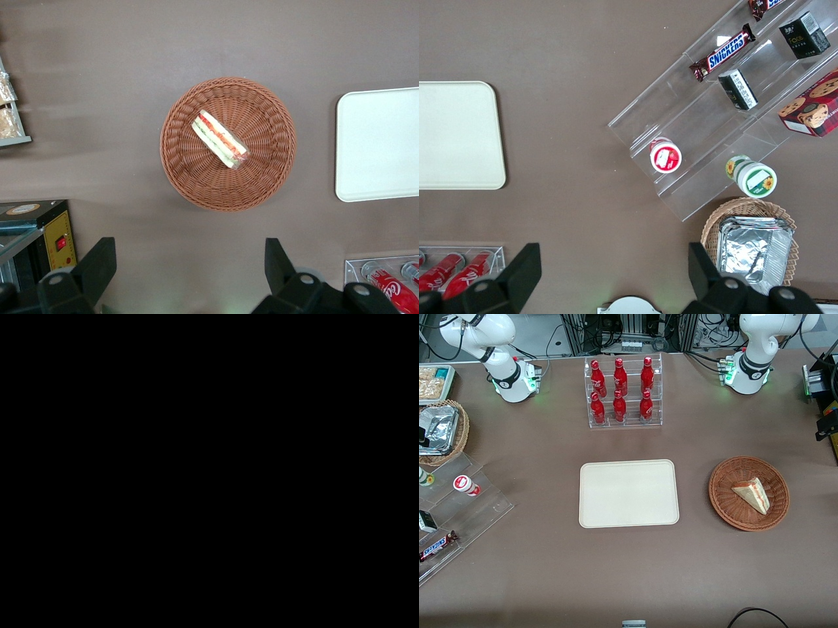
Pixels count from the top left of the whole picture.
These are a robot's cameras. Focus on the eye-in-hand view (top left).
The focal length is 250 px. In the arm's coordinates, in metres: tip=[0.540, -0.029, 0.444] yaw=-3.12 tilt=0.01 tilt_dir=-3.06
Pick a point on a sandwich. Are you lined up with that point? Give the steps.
Sandwich: pixel (218, 141)
Going straight down, the gripper lands at: (203, 152)
Offset right in the picture ≈ 0.034 m
Offset up in the picture ≈ 0.033 m
Picture right, in the arm's axes = (cos(yaw), sin(yaw)) = (cos(-3.12), sin(-3.12)) = (-1.000, -0.022)
Picture up, in the arm's axes = (-sin(yaw), cos(yaw)) = (0.022, -1.000)
Move = offset right · picture right + offset up · picture up = 0.034 · (-1.000, -0.022) + 0.033 · (0.022, -1.000) = (-0.033, -0.034) m
Goal = tip + move = (0.540, -0.029) + (-0.033, -0.034) = (0.507, -0.063) m
Length of the move = √((-0.033)² + (-0.034)²) = 0.047 m
Lined up (within 0.02 m)? 0.047 ≥ 0.02, so no
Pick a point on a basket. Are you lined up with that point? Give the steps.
Basket: pixel (184, 177)
Going straight down, the gripper lands at: (203, 152)
Offset right in the picture ≈ -0.043 m
Offset up in the picture ≈ -0.056 m
Picture right, in the arm's axes = (cos(yaw), sin(yaw)) = (cos(-3.12), sin(-3.12)) = (-1.000, -0.022)
Picture up, in the arm's axes = (-sin(yaw), cos(yaw)) = (0.022, -1.000)
Move = offset right · picture right + offset up · picture up = -0.043 · (-1.000, -0.022) + (-0.056) · (0.022, -1.000) = (0.042, 0.057) m
Goal = tip + move = (0.540, -0.029) + (0.042, 0.057) = (0.582, 0.028) m
Length of the move = √(0.042² + 0.057²) = 0.071 m
Lined up (within 0.02 m)? 0.071 ≥ 0.02, so no
